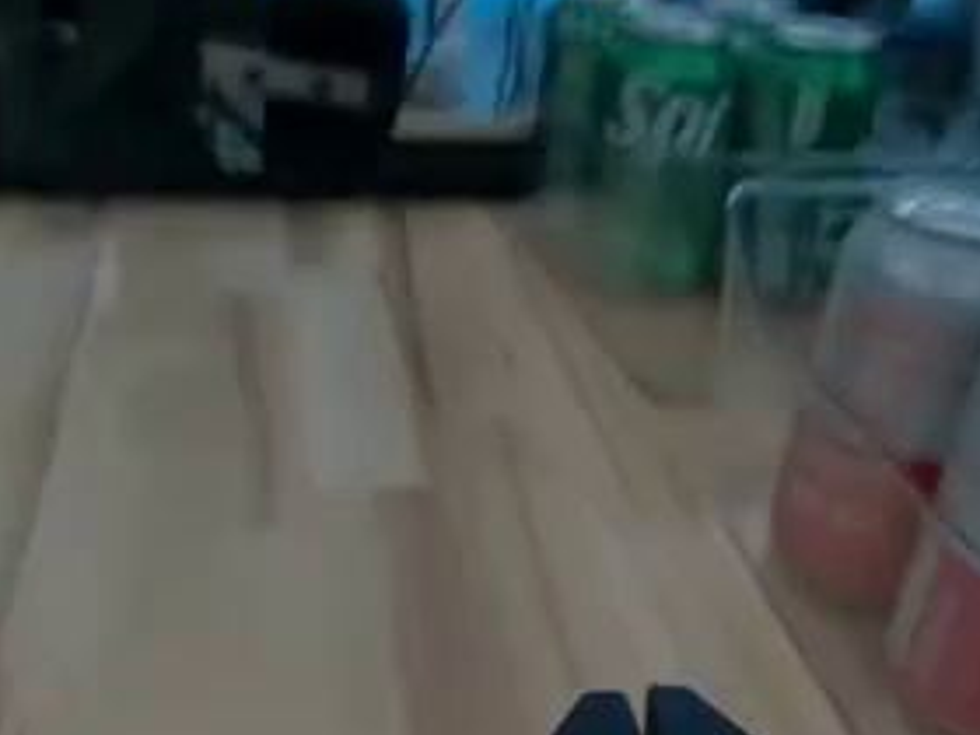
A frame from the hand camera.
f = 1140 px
If the image were mirrored left-to-right, which side would the white can at x=953, y=239 be on relative to the green can at x=656, y=225, right or left?
left
If a divider were set up midway between the green can at x=656, y=225 and the white can at x=953, y=239, which compartment would the white can at x=953, y=239 end up in, from the camera's view: right or left?
right
